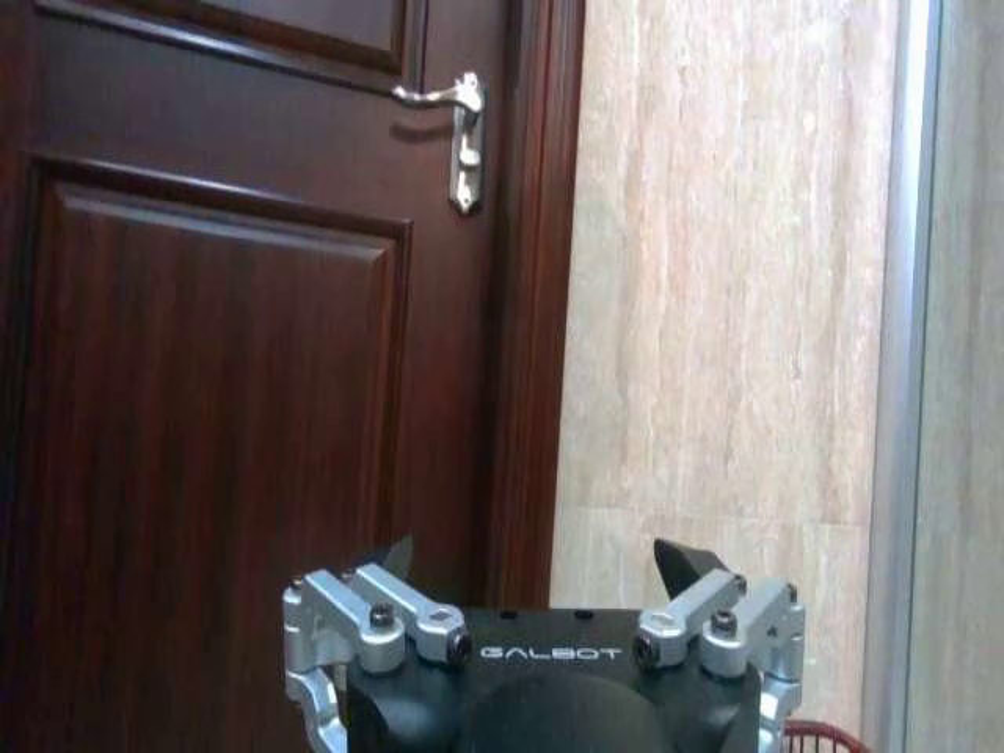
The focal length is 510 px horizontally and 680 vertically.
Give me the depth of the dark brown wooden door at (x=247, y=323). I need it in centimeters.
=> About 64.6 cm
